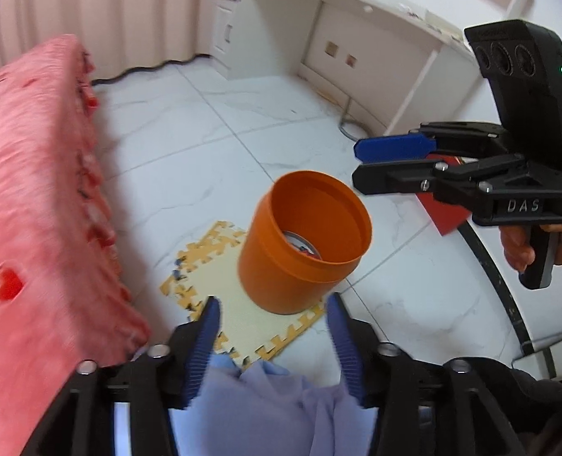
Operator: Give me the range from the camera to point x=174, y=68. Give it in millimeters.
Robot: It's about 1366 millimeters away.
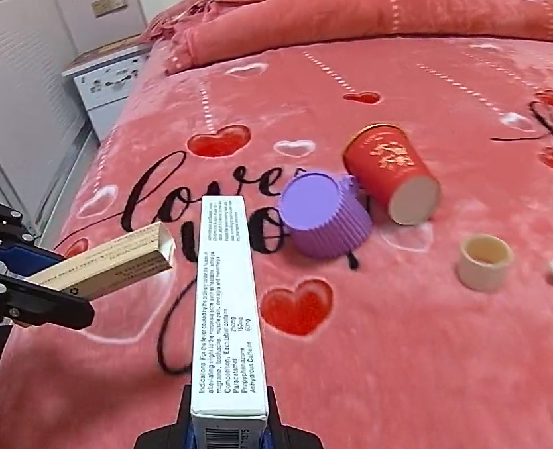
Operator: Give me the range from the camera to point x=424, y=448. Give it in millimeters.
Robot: It's about 199 millimeters away.
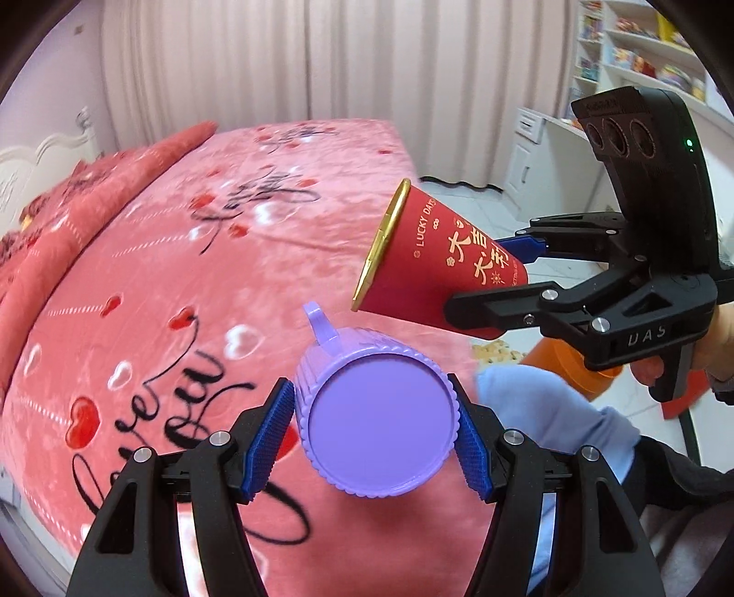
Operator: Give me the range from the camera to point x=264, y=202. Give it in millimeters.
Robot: It's about 552 millimeters away.
